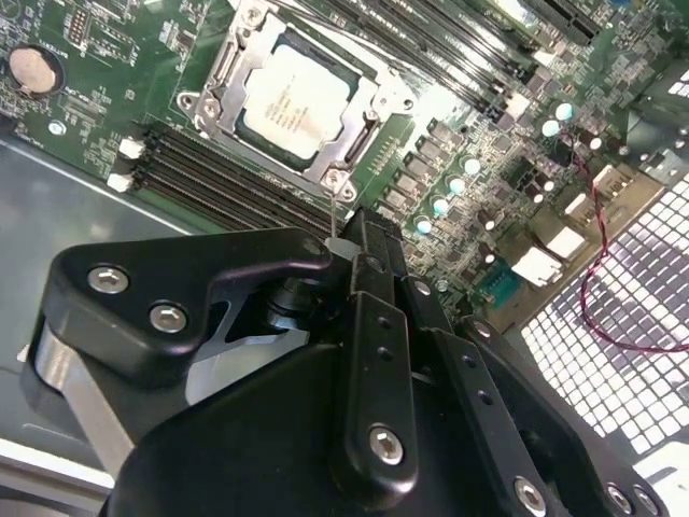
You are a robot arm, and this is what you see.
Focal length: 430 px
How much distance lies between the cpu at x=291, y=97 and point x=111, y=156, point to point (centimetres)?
About 10 centimetres
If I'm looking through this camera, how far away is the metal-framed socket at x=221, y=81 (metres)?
About 0.20 metres
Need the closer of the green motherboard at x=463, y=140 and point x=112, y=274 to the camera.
Point x=112, y=274
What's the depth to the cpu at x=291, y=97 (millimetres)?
About 204 millimetres
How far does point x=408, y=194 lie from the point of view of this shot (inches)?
About 9 inches
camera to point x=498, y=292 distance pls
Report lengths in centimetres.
About 26 centimetres
